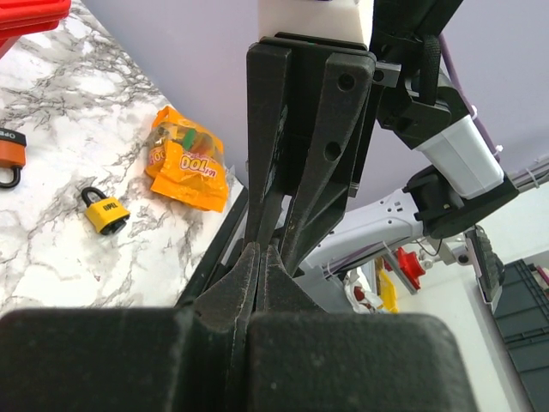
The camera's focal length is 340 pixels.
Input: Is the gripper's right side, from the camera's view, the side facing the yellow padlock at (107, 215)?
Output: No
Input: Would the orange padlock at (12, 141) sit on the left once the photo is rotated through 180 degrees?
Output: No
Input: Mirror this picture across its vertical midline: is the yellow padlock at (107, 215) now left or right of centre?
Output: Right
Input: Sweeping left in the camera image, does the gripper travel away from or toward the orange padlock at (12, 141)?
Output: Toward
